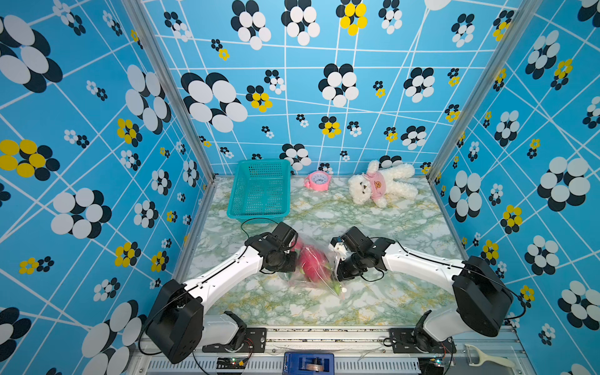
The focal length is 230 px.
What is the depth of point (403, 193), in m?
1.075
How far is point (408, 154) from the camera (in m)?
1.157
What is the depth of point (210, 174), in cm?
122.7
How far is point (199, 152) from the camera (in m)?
1.105
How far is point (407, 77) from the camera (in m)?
0.885
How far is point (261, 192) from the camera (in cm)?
115.9
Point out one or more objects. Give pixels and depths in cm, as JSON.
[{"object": "pink alarm clock", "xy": [317, 180], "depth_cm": 117.8}]
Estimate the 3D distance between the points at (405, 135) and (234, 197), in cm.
84.1
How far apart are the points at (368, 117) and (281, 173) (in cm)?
49.5
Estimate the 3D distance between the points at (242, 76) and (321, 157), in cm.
51.2
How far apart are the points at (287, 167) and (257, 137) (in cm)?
19.8
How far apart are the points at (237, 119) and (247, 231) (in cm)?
49.6
